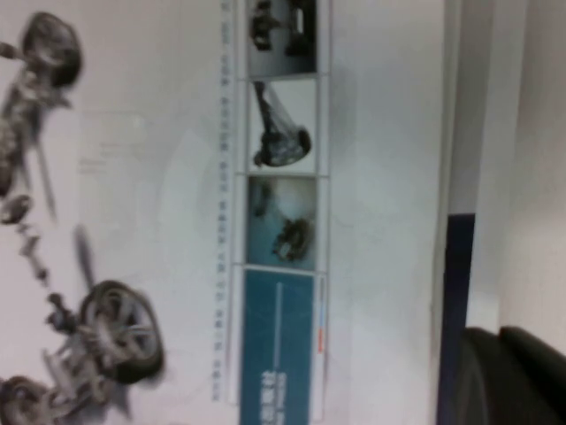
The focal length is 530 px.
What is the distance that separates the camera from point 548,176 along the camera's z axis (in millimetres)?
160

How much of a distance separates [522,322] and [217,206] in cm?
9.8

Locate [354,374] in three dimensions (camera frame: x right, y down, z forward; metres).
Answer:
(0.021, 0.042, 0.152)

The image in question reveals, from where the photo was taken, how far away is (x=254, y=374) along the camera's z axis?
160mm

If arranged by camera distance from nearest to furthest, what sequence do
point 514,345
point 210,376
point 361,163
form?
point 514,345 → point 361,163 → point 210,376

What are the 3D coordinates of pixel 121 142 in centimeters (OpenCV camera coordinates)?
(-5.0, -2.6, 17.1)

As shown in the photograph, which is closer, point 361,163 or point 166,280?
point 361,163

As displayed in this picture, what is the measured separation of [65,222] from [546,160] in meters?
0.152

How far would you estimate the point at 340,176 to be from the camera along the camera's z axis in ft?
0.480

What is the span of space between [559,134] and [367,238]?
0.218 feet

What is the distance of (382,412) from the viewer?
15.2 centimetres

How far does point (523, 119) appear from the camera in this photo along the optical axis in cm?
16.1

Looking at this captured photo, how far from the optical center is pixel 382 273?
5.75 inches

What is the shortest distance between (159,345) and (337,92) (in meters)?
0.096

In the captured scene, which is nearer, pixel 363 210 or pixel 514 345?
pixel 514 345

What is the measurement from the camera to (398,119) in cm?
14.3

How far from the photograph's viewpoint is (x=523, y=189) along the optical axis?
0.532ft

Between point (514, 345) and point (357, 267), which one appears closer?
point (514, 345)

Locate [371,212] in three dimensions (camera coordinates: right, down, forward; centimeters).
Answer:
(2.5, -0.3, 14.4)

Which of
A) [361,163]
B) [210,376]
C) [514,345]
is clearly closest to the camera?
[514,345]

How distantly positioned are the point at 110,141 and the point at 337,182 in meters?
0.076

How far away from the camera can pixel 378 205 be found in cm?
14.4

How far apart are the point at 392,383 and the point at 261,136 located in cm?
7.9
